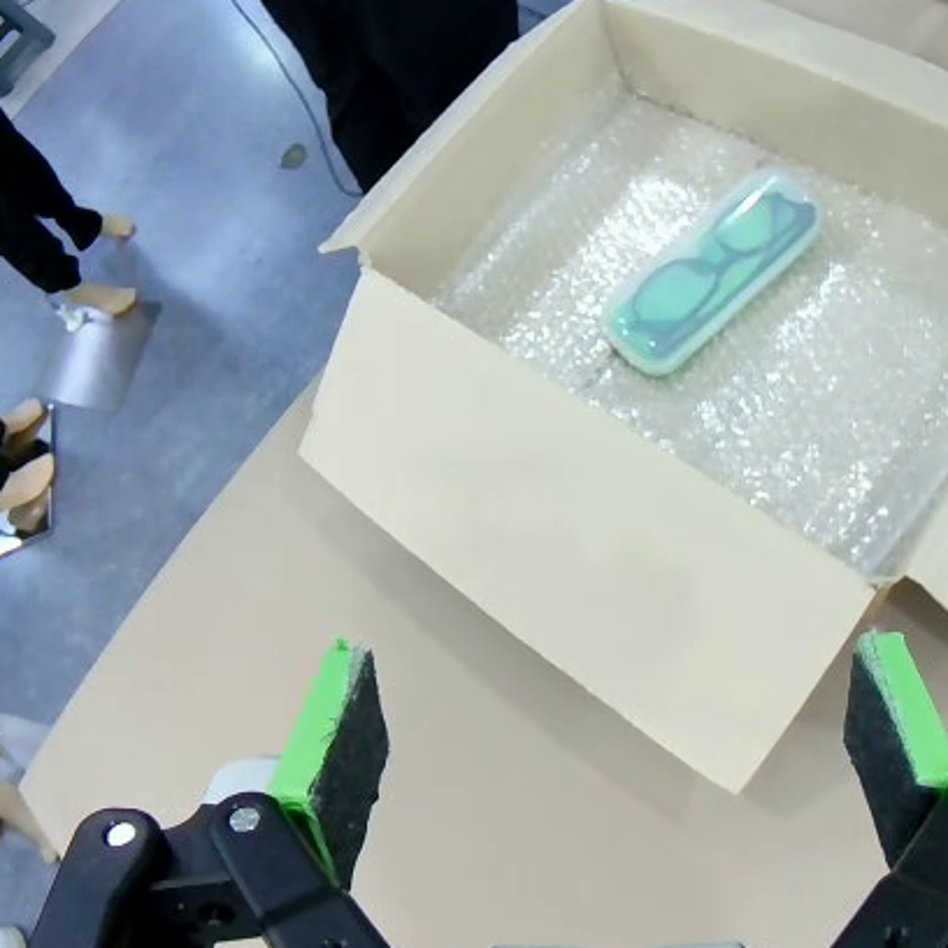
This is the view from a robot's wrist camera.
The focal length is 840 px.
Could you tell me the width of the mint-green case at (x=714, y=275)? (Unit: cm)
5.7 centimeters

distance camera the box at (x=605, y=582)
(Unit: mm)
414 millimeters

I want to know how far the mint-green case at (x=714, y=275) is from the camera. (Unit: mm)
517 millimeters

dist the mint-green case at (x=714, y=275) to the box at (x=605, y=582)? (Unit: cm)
21.3 centimeters

